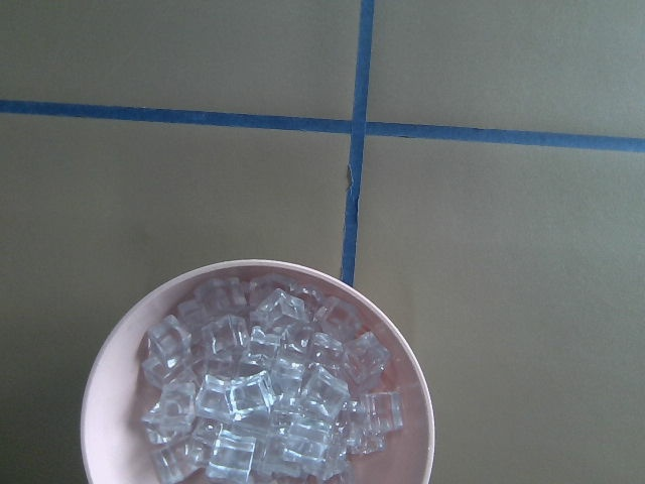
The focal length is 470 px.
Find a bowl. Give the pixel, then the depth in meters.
column 116, row 353, 0.27 metres

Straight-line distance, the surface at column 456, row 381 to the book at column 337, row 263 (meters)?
This photo doesn't show any book.

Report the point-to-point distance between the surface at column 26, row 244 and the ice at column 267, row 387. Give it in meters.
Straight line: 0.22 metres.

